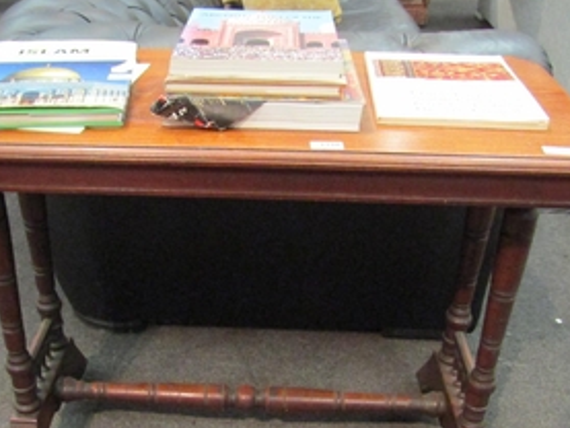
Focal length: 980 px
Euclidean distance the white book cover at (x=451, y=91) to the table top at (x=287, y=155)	0.30 meters.
